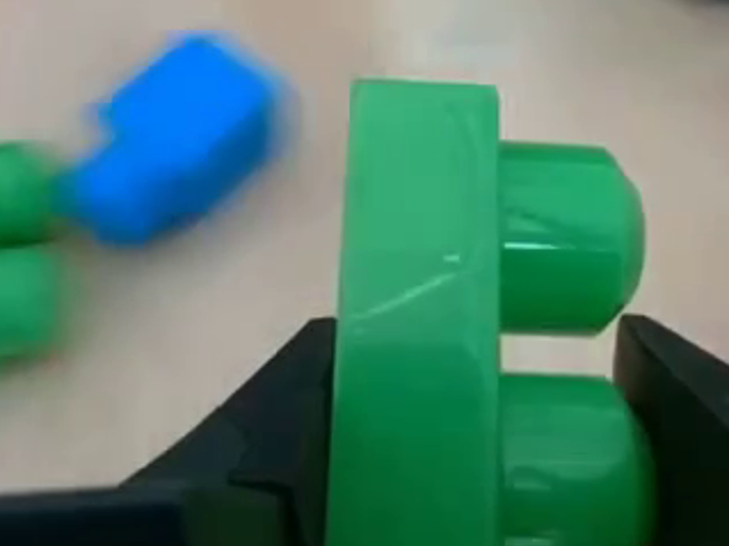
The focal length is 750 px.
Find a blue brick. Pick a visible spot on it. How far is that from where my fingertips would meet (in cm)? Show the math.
Where the fingertips would meet: at (479, 354), depth ≈ 10.9 cm
Blue brick: at (188, 117), depth ≈ 17.5 cm
Forward = object depth - fingertip depth = 17.5 - 10.9 = 6.6 cm
Right of the fingertips ≈ -6.2 cm
Down from the fingertips ≈ -4.4 cm
Total distance = √(forward² + right² + down²) = √(6.6² + (-6.2)² + (-4.4)²) = 10.1 cm
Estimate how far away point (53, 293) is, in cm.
16.6
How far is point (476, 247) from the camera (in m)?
0.085
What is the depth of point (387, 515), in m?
0.074
